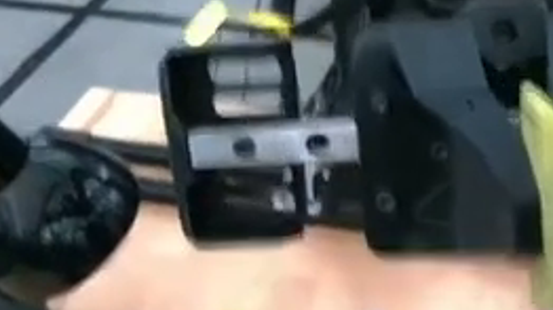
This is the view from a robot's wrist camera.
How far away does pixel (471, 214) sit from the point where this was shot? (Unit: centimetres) 12.8
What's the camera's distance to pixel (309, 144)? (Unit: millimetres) 196
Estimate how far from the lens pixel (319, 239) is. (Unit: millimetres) 689
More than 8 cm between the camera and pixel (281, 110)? Yes.
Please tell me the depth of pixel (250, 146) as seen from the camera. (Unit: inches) 7.8
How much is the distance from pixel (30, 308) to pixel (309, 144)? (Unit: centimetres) 49.8
